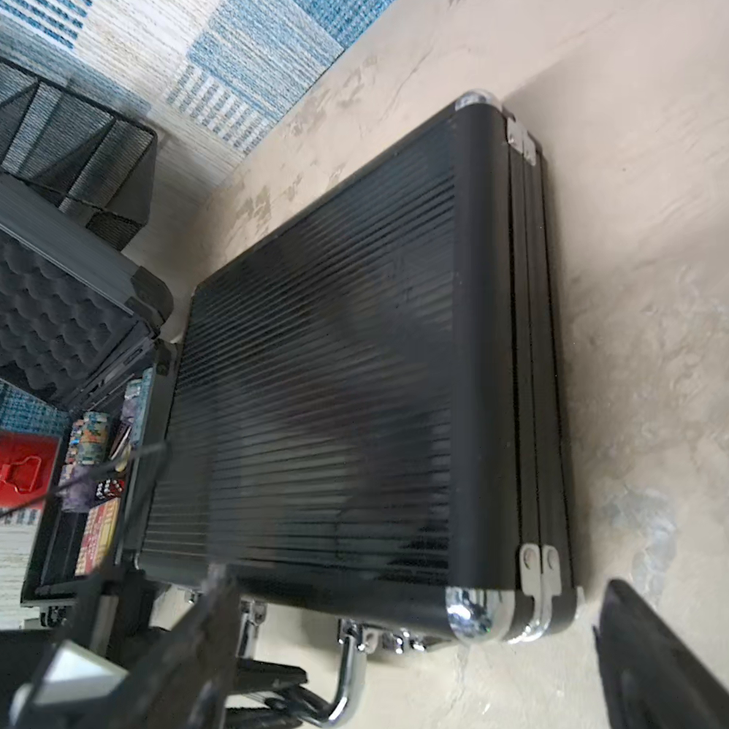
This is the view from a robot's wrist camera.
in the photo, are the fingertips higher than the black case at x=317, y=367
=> No.
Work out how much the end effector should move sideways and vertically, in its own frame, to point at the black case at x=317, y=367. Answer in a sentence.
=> Move 5.7 centimeters left and 4.5 centimeters down.
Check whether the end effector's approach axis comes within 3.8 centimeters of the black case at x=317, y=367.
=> no
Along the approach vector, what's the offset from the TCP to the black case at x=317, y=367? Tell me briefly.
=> 16.3 centimeters forward.
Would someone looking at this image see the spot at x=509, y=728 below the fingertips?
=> Yes.
